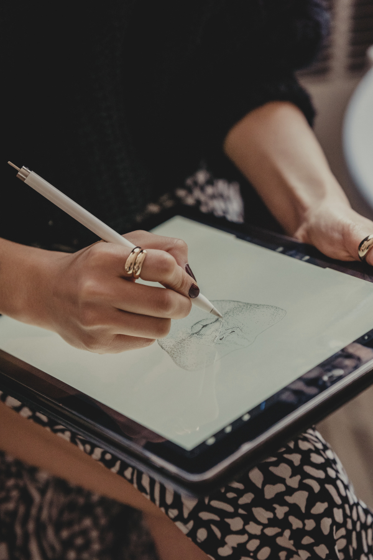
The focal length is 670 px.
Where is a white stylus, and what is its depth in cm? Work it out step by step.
Position in the image: (90, 221)
Edges: (8, 161), (221, 316)
Apparent size = sqrt((221 - 8)**2 + (316 - 161)**2) = 263 px
Real size ~ 15.8 cm
Distance from the camera = focal length * real size / apparent size = 670 * 15.8 / 263 = 40.3 cm
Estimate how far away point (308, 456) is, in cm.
45.5
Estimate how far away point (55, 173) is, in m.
0.535
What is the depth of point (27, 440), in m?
0.523
